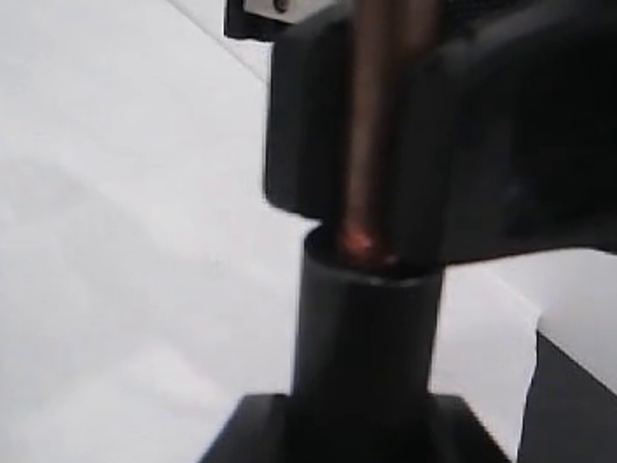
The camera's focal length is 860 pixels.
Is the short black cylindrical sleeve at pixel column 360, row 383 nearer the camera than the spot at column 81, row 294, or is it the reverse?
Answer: short black cylindrical sleeve at pixel column 360, row 383
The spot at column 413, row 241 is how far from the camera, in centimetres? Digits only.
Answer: 9.5
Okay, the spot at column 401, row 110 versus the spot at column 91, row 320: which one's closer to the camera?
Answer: spot at column 401, row 110
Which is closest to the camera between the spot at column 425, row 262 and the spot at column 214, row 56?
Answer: spot at column 425, row 262
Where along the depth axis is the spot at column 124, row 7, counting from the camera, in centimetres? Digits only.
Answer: 67.0
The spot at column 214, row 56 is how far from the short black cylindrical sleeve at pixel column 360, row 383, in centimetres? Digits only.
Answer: 62.8
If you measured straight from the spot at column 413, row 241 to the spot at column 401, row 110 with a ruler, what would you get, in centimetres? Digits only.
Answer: 1.5
